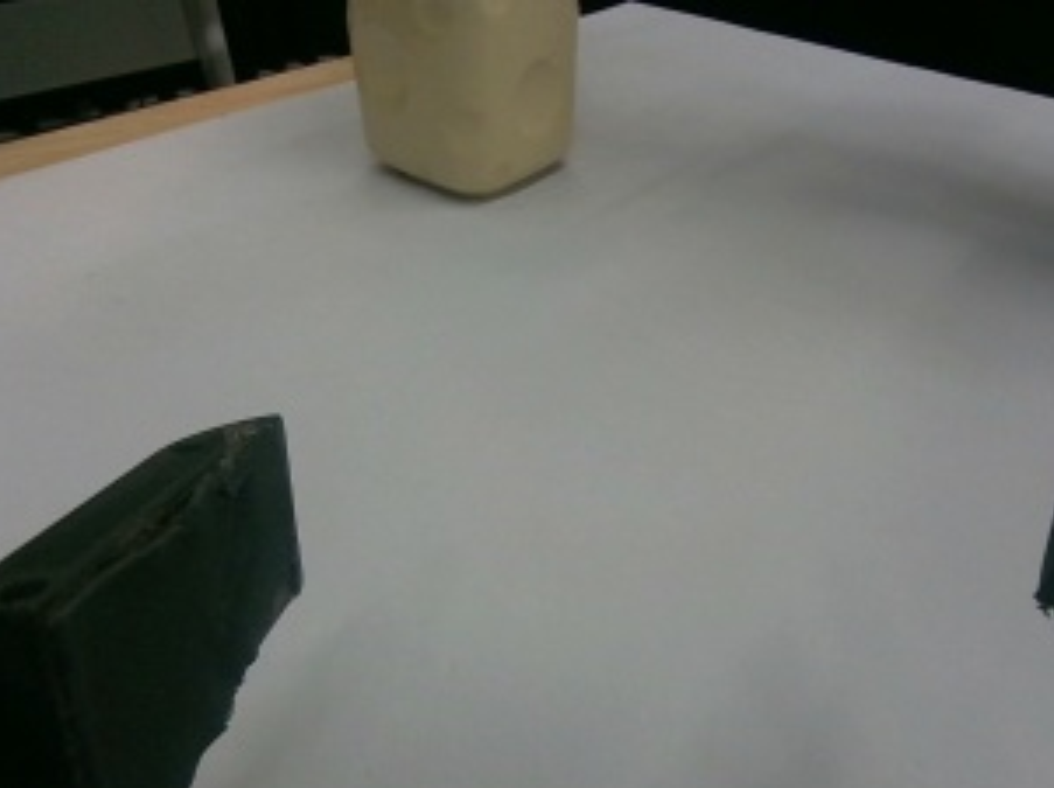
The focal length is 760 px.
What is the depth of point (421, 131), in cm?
33.8
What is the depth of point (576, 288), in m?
0.30
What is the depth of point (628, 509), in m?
0.21
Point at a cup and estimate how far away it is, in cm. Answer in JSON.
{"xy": [463, 89], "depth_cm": 31.7}
